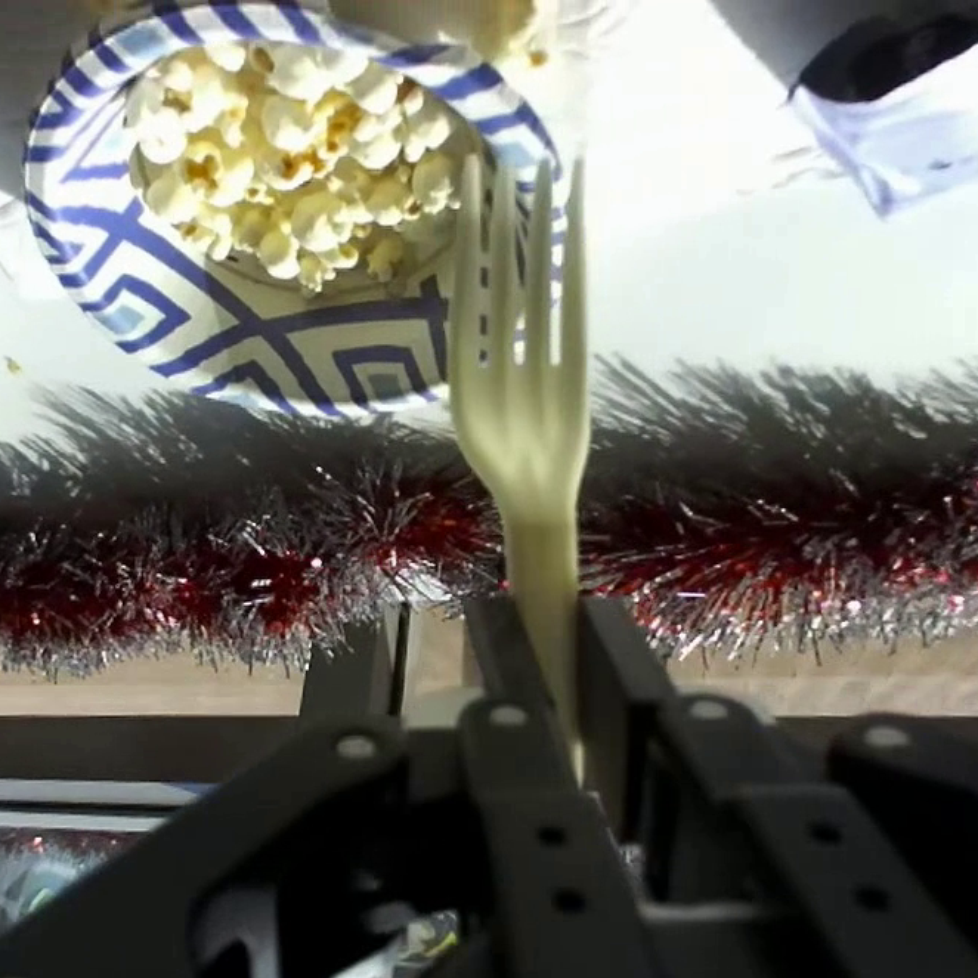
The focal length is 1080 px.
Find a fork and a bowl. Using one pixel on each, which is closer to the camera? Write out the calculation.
Fork: pixel (529, 443), depth ≈ 16.9 cm
Bowl: pixel (248, 333), depth ≈ 35.6 cm
Comparison: 16.9 < 35.6
Closer to the camera: fork
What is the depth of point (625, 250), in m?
0.342
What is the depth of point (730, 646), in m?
0.446
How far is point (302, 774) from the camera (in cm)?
11.4
